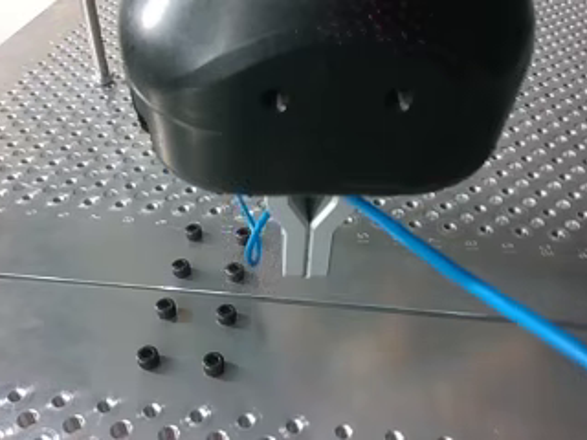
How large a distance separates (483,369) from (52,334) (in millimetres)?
200

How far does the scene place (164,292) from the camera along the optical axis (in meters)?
0.283

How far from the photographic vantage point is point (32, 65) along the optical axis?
50.5 centimetres

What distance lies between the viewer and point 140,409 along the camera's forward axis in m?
0.229

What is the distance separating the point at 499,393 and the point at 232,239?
0.519 feet

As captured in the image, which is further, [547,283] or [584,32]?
[584,32]

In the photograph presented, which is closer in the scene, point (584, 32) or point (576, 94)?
point (576, 94)

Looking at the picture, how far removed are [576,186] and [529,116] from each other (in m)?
0.091

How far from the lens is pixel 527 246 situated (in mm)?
319

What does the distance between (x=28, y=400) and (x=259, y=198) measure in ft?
0.574

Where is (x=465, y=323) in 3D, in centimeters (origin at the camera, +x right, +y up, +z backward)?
(8.2, -5.0, -27.2)

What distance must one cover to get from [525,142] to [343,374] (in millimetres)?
248

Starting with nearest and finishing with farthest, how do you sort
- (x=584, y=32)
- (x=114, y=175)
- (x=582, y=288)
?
(x=582, y=288) < (x=114, y=175) < (x=584, y=32)

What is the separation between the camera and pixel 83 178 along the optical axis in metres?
0.363

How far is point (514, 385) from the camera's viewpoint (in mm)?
245

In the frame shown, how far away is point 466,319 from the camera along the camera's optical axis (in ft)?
0.901

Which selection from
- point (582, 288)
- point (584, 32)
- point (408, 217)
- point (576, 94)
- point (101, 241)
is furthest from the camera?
point (584, 32)

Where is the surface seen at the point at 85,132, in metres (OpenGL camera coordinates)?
(-0.155, 0.065, -0.410)

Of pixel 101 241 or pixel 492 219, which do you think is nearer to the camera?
pixel 101 241

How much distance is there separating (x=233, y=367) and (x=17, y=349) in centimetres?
10.2

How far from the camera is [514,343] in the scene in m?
0.264

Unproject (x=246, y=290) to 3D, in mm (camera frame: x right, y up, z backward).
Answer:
(-24, -37, -286)

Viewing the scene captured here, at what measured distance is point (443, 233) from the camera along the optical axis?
32.6 cm
